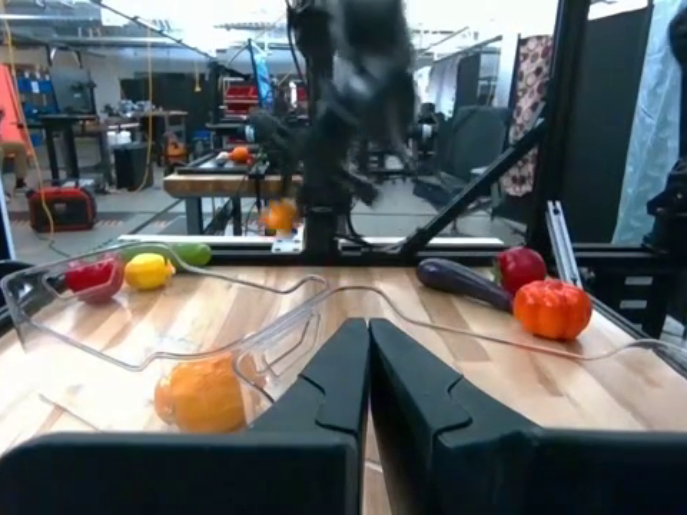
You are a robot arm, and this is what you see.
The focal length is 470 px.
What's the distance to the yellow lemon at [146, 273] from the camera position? 0.63 meters
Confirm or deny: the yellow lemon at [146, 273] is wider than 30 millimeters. yes
